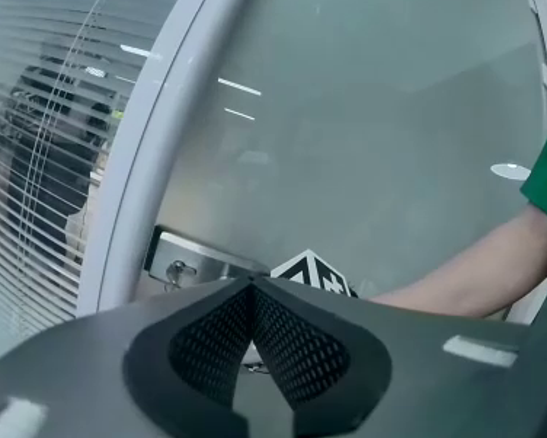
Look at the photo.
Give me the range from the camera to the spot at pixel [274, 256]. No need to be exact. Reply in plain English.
From the lens, the spot at pixel [274, 256] is about 0.30 m away.
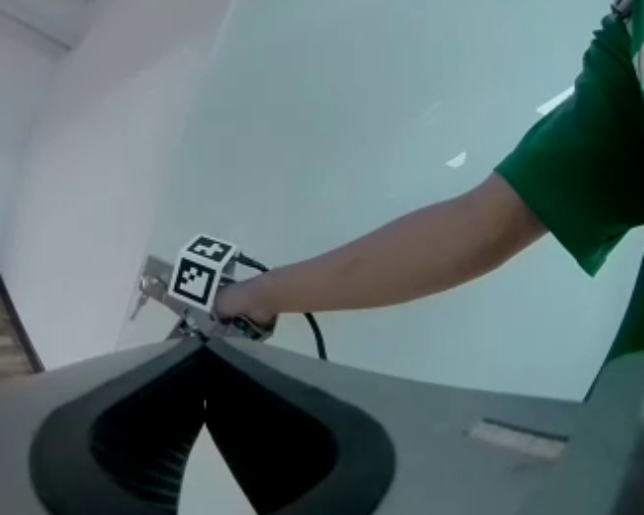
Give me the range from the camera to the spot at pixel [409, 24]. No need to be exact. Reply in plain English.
From the lens, the spot at pixel [409, 24] is about 0.63 m away.
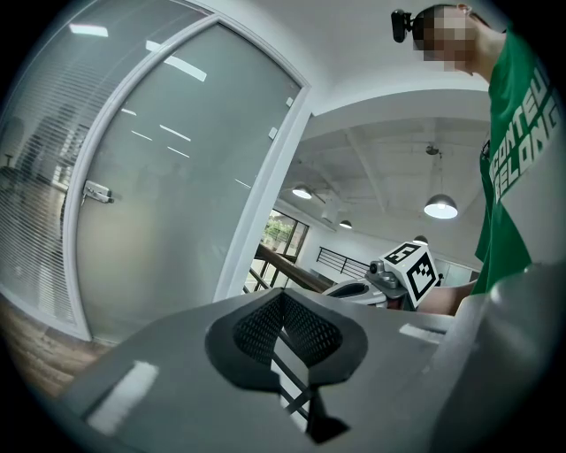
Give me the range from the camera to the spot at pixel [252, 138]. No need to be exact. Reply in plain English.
From the lens, the spot at pixel [252, 138] is about 0.70 m away.
